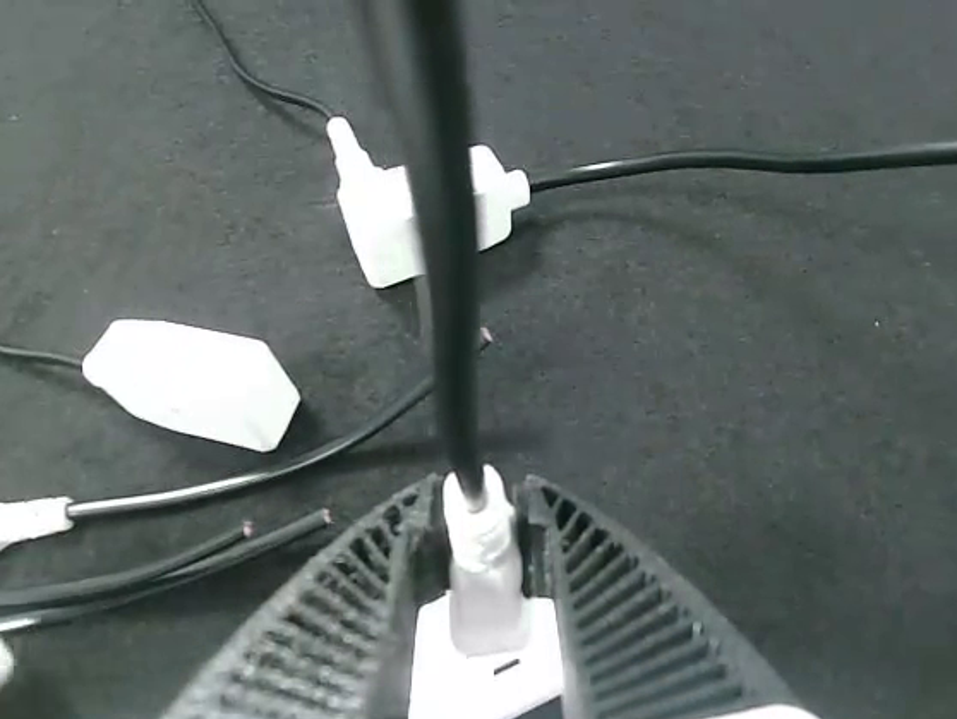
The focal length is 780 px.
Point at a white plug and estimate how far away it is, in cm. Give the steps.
Location: (482, 637)
Edges: (452, 561), (520, 558)
Size in pixels = sqrt((520 - 452)**2 + (561 - 558)**2) = 68 px
Real size ~ 1.1 cm
Depth = focal length * real size / size in pixels = 780 * 1.1 / 68 = 12.6 cm
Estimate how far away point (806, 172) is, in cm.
25.2
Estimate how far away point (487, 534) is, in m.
0.12
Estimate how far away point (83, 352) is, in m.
0.24
